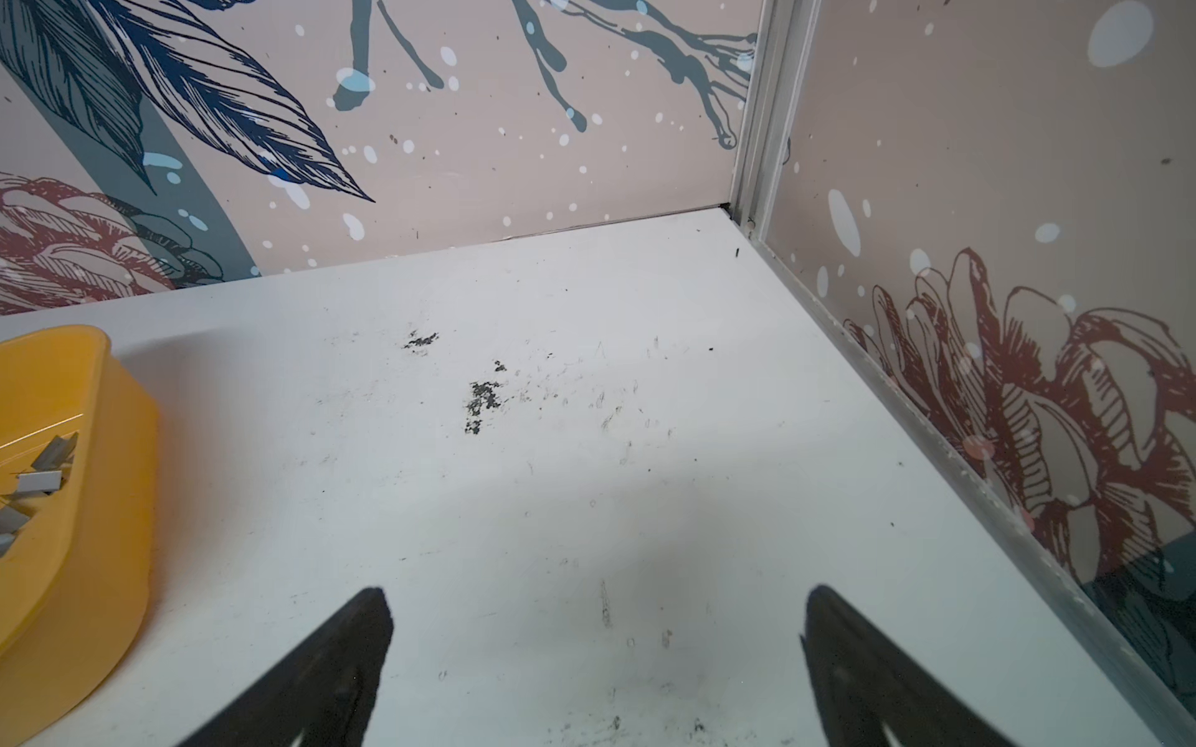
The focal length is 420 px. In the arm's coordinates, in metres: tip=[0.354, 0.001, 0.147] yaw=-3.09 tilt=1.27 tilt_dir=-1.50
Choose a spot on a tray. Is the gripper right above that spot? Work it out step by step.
Tray: pixel (97, 517)
Spot straight below the gripper: (610, 718)
Offset right in the picture ≈ -0.252 m
Offset up in the picture ≈ 0.071 m
Picture right, in the arm's axes = (cos(yaw), sin(yaw)) = (cos(-3.09), sin(-3.09)) = (-0.999, -0.052)
Picture up, in the arm's axes = (-sin(yaw), cos(yaw)) = (0.052, -0.999)
Move = offset right × picture right + offset up × picture up = -0.252 × (-0.999, -0.052) + 0.071 × (0.052, -0.999) = (0.255, -0.058) m
New position = tip + move = (0.354, 0.001) + (0.255, -0.058) = (0.609, -0.057) m
Length of the move = √(0.255² + (-0.058)²) = 0.262 m
Lined up (within 0.02 m)? 0.262 ≥ 0.02, so no
